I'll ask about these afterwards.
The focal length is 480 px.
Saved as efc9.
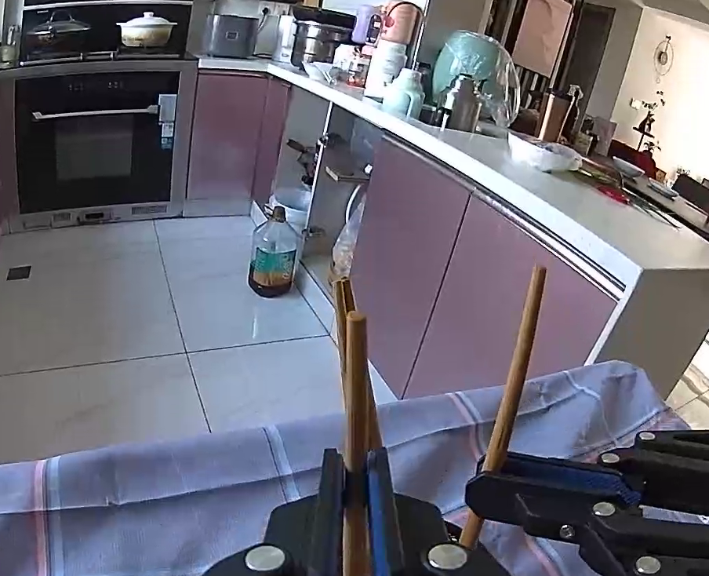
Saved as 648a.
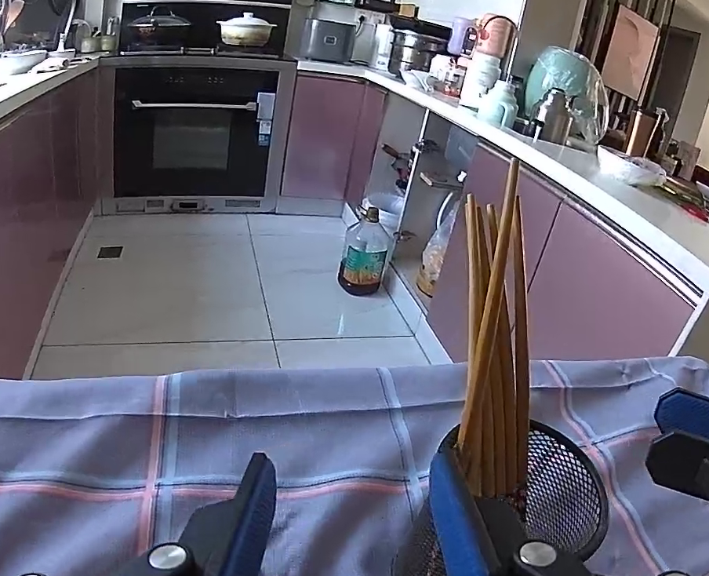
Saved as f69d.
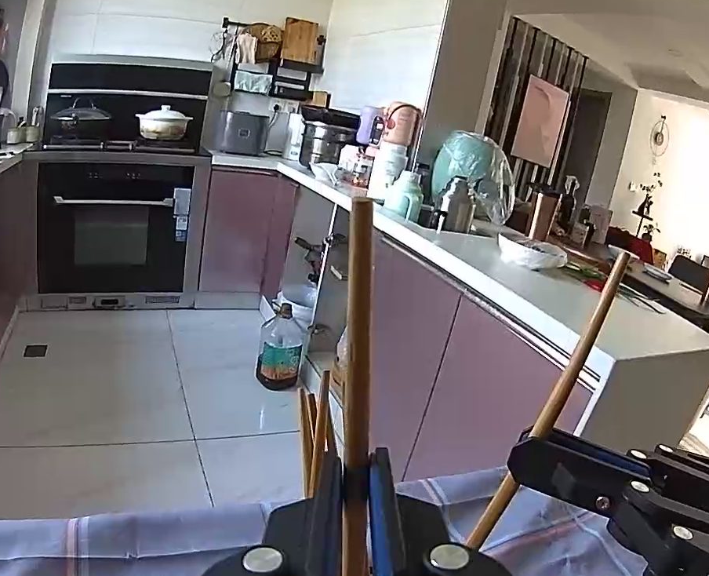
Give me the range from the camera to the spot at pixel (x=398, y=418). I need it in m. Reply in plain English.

1.31 m or so.

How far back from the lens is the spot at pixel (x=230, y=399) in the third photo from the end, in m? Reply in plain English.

The camera is 1.36 m from the spot at pixel (x=230, y=399) in the third photo from the end.

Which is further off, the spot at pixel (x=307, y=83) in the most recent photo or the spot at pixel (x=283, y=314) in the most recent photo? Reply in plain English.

The spot at pixel (x=307, y=83) in the most recent photo is further away.

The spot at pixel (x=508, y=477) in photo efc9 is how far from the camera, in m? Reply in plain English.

0.15 m, roughly.

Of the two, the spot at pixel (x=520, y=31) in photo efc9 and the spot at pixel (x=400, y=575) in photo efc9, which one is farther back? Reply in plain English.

the spot at pixel (x=520, y=31) in photo efc9

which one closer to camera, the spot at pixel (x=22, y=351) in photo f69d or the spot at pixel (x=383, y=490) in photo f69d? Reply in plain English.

Pretty sure it's the spot at pixel (x=383, y=490) in photo f69d.

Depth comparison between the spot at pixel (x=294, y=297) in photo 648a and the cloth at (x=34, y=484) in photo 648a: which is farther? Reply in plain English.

I think the spot at pixel (x=294, y=297) in photo 648a.

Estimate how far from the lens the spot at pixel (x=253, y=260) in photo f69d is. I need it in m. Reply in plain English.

I'd estimate 2.46 m.

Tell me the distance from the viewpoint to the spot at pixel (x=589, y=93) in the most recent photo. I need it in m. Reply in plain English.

Its depth is about 3.88 m.

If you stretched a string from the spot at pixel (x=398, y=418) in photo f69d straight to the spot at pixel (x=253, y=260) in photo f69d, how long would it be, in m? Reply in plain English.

approx 1.41 m

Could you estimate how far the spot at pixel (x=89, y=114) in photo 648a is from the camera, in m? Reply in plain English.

It's 1.81 m away.

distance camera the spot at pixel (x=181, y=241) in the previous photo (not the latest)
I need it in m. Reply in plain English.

2.06 m or so.

